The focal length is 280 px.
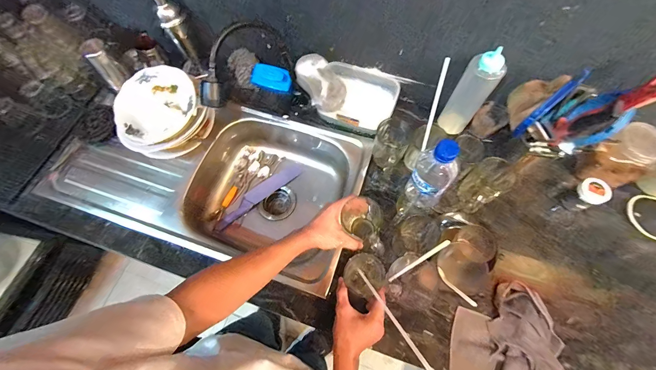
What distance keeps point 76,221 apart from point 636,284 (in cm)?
126.4

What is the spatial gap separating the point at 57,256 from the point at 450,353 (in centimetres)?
149.4

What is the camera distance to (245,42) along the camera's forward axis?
2.587 ft

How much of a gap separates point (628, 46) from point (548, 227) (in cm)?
36.7

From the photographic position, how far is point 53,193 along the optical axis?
27.11 inches

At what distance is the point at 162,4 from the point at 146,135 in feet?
1.097

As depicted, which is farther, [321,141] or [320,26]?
[321,141]

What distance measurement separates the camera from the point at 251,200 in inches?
31.70

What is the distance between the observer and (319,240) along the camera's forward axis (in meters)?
0.525

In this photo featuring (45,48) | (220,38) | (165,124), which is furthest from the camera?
(45,48)

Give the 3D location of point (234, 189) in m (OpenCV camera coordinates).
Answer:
(-0.268, 0.013, 0.810)

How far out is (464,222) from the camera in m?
0.581

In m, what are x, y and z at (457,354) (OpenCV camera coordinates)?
(0.252, 0.328, 0.551)

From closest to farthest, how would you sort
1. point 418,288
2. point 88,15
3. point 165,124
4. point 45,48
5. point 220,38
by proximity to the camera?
point 220,38 < point 418,288 < point 165,124 < point 45,48 < point 88,15

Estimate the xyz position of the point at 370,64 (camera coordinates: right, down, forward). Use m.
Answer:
(0.106, -0.301, 0.711)

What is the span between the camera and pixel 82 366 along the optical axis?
204 millimetres

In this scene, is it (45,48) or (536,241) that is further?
(45,48)

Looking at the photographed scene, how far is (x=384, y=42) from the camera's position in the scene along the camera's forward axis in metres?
0.642

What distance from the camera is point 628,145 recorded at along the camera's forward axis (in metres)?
0.606

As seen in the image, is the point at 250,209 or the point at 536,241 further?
the point at 250,209

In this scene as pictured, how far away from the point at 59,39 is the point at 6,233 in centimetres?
80.2

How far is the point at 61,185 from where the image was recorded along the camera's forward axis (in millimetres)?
691

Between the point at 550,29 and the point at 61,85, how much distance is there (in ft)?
3.728
